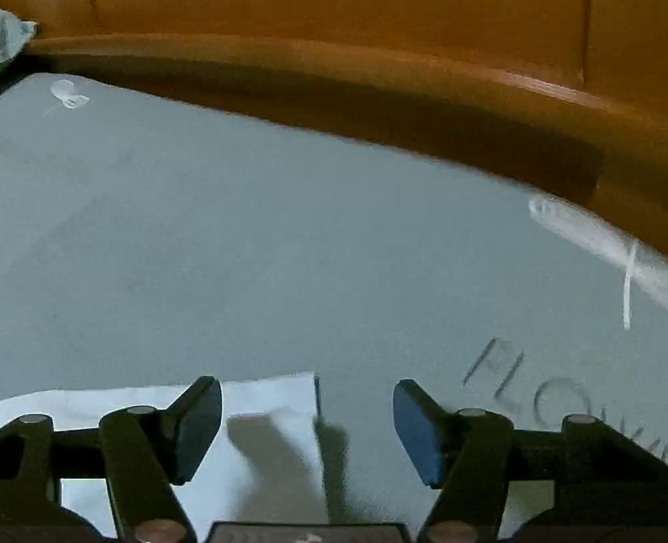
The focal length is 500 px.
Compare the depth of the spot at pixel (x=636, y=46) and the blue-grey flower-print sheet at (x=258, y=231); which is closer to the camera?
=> the spot at pixel (x=636, y=46)
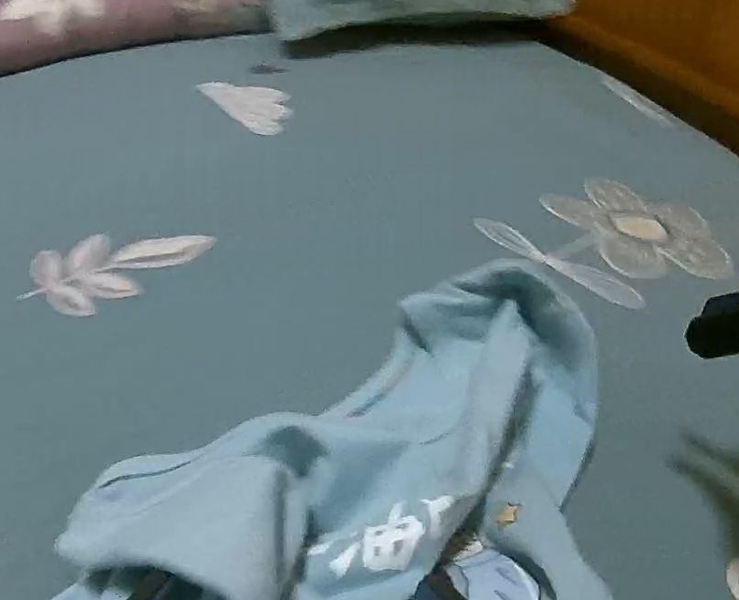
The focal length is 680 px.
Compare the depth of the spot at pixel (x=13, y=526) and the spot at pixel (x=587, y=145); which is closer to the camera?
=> the spot at pixel (x=13, y=526)
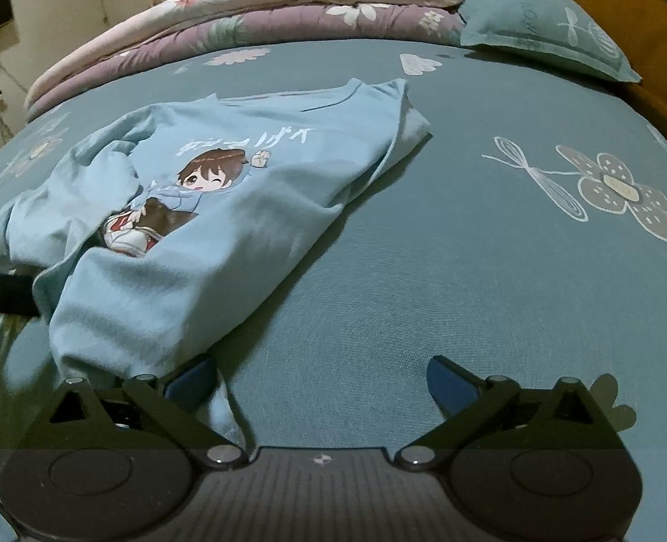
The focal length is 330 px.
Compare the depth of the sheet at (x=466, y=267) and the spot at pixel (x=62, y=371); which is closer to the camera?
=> the spot at pixel (x=62, y=371)
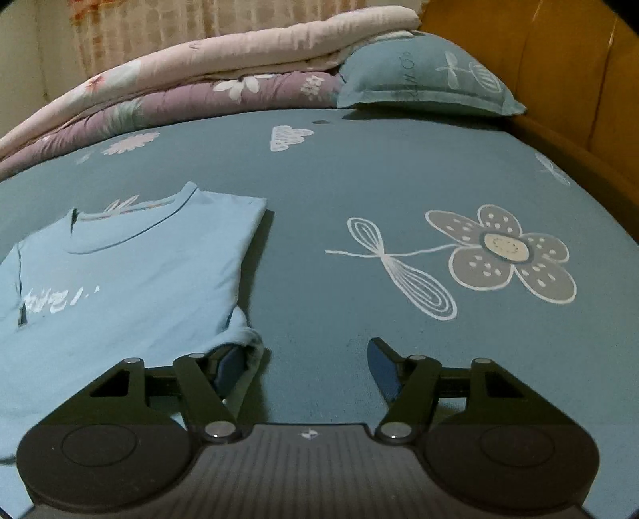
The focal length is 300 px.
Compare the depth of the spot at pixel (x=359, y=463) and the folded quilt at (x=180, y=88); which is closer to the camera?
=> the spot at pixel (x=359, y=463)
